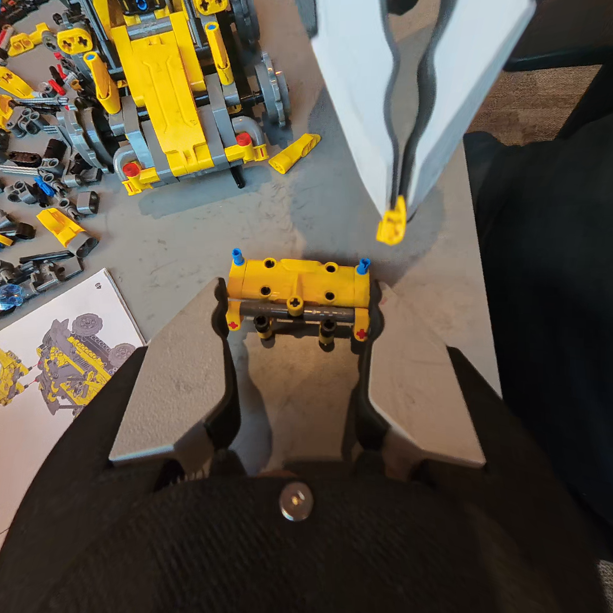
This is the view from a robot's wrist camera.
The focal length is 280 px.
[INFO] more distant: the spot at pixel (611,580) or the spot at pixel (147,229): The spot at pixel (611,580)
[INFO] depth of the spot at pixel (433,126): 9.1 cm
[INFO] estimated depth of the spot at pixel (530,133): 101.5 cm
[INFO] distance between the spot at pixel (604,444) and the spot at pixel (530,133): 126.5 cm
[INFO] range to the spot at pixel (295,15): 22.5 cm
